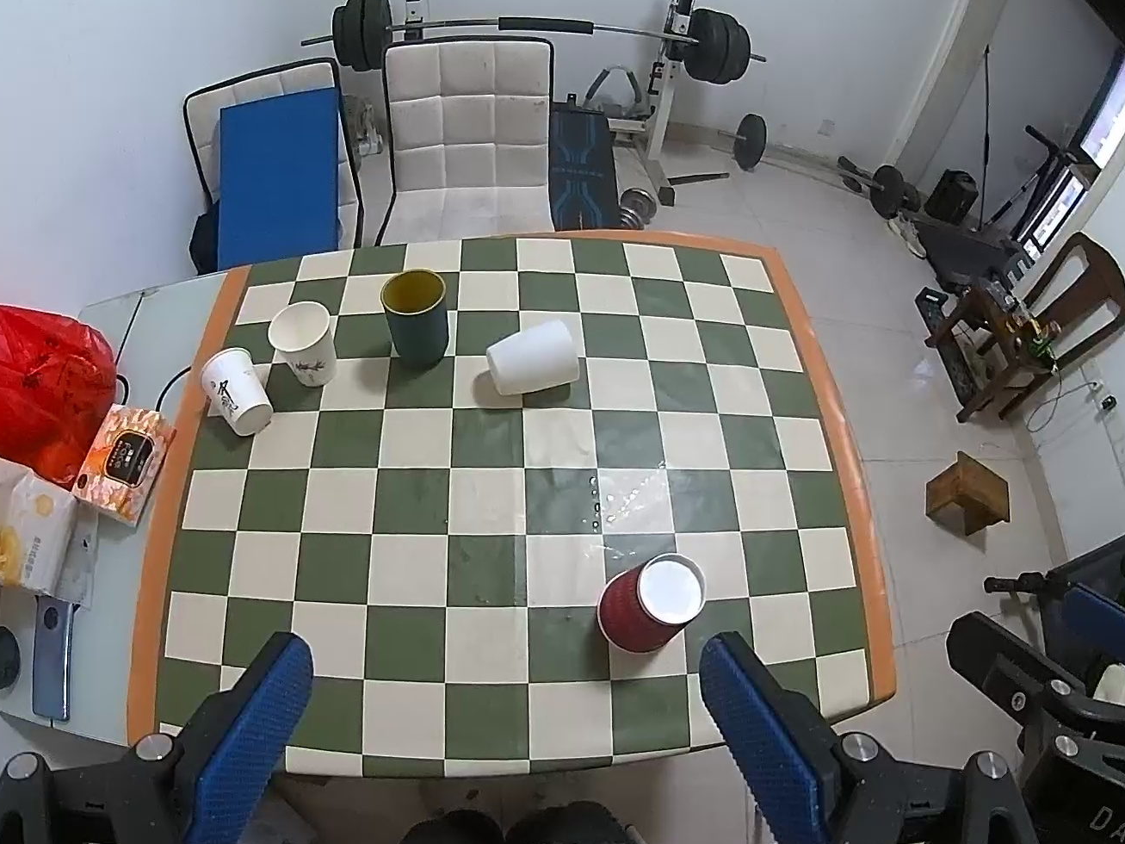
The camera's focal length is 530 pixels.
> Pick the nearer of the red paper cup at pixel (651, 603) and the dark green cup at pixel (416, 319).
The red paper cup.
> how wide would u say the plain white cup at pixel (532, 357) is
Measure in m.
Looks like 0.073 m.
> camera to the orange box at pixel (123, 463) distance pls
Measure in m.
Estimated at 0.510 m.
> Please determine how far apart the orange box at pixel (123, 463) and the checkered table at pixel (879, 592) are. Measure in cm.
Roughly 92.5 cm in a straight line.
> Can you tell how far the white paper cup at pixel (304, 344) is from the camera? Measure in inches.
21.2 in.
